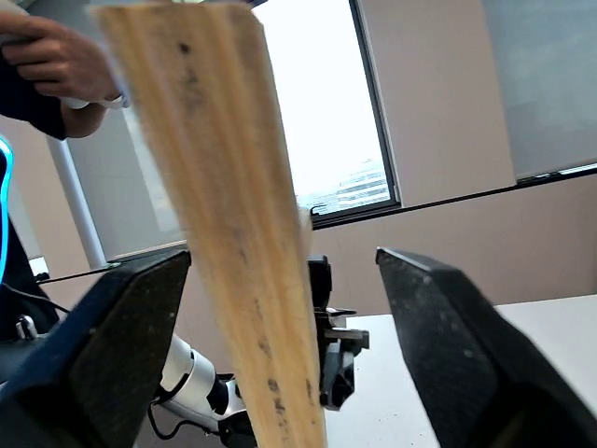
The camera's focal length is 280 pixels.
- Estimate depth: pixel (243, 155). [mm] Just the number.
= 79
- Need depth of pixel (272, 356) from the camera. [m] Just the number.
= 0.11
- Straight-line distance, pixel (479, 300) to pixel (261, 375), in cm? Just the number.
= 9
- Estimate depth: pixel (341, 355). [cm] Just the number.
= 18
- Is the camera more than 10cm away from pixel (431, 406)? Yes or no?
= no
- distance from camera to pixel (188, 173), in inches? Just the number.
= 3
